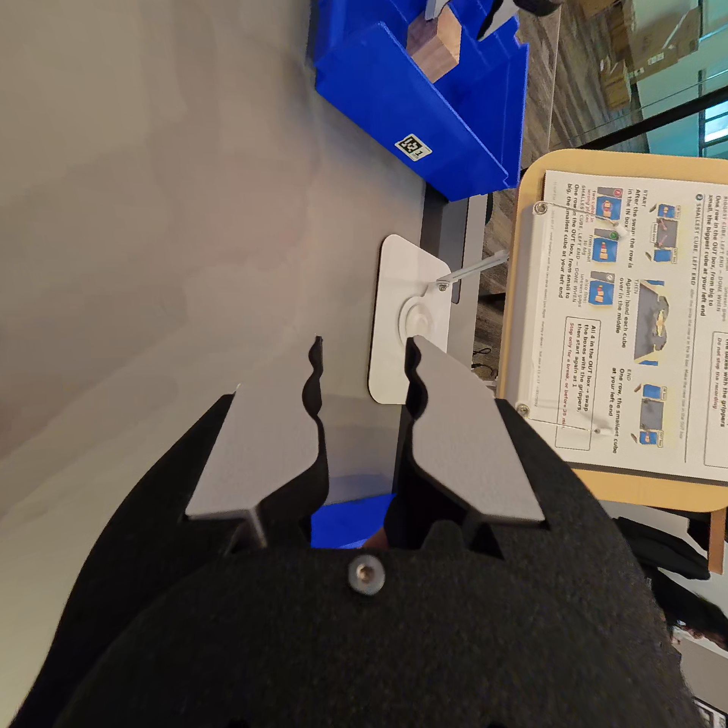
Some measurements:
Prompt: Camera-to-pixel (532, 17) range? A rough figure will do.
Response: 95 inches.

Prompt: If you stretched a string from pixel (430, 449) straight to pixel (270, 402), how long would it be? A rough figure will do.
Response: 2 inches.

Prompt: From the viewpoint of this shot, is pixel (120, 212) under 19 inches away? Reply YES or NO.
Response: YES.

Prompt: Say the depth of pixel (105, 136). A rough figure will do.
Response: 8 inches.

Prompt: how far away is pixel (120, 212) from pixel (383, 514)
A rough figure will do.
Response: 14 inches.

